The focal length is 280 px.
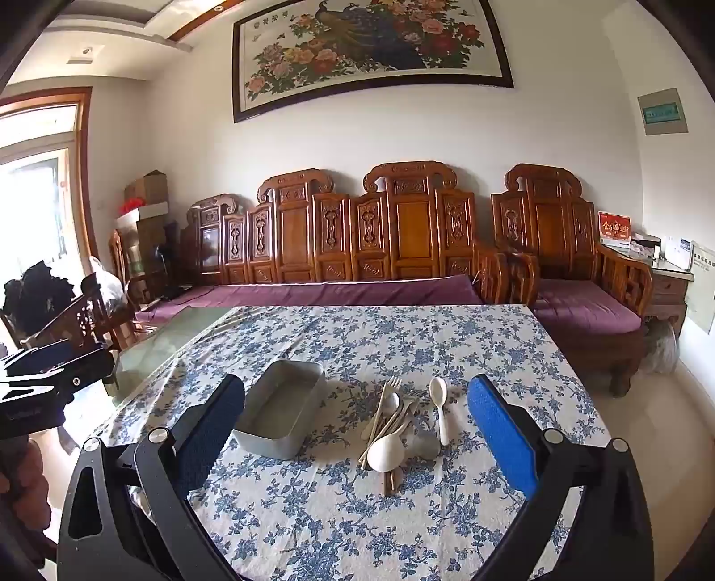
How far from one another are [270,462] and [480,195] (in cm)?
155.6

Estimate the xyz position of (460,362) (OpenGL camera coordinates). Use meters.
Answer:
(0.235, -0.136, -0.574)

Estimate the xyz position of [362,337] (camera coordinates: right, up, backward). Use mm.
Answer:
(18, -96, -730)

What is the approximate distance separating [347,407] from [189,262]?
6.394ft

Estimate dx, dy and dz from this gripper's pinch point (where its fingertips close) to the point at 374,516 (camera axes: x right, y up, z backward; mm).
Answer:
(23, -243, -149)

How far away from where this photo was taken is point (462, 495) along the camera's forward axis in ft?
0.94

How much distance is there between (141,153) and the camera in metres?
1.74

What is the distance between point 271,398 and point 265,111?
5.791 feet

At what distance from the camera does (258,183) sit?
1.64 m

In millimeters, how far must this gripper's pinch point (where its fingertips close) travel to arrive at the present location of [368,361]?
507

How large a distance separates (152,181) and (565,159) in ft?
9.76

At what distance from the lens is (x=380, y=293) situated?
1.31 m

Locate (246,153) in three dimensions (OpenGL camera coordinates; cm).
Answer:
(-74.8, 101.0, -158.1)

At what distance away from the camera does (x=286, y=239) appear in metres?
1.64

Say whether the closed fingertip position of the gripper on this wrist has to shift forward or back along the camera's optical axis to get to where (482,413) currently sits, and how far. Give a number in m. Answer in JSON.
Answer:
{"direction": "back", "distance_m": 0.030}

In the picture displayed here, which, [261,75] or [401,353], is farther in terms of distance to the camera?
[261,75]

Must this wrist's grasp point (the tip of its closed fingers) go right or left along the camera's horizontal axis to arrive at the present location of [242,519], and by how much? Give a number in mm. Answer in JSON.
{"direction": "left", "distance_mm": 159}

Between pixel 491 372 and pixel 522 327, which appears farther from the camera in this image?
pixel 522 327

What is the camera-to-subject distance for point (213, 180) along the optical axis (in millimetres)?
1701

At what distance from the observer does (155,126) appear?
162.1 cm

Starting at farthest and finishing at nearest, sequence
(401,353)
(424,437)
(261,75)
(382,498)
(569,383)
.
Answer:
1. (261,75)
2. (401,353)
3. (569,383)
4. (424,437)
5. (382,498)

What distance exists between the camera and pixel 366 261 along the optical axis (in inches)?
60.34

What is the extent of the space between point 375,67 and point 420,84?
28.9cm

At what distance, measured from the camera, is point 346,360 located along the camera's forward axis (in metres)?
0.64

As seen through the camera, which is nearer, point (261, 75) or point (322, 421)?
point (322, 421)

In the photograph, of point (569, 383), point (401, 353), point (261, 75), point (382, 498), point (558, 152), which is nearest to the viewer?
point (382, 498)

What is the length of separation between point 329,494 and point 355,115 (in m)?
1.72
